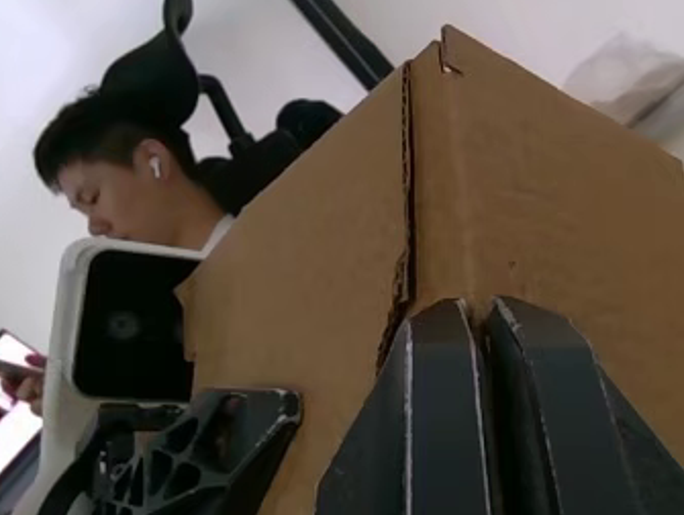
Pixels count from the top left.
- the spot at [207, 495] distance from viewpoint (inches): 6
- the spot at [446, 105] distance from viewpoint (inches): 5
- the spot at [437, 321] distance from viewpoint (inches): 4
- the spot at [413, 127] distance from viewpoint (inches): 5
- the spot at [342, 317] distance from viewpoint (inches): 5
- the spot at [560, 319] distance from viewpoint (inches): 3
